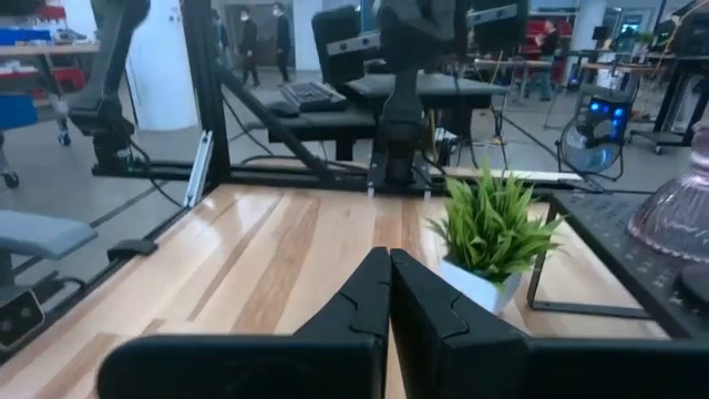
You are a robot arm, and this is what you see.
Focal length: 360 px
How far does the camera sit from pixel (593,152)? A rough figure will do.
287 cm
How far is pixel (186,242) from me, looking through this camera? A rough figure will do.
50 cm
What's the z-distance of pixel (259,140) from the camera? A rough figure will do.
75 cm
Does pixel (383,80) fall at a range of less than 65 cm from the camera?
no
Tell me if pixel (137,266) is beyond 18 cm from the camera.
yes
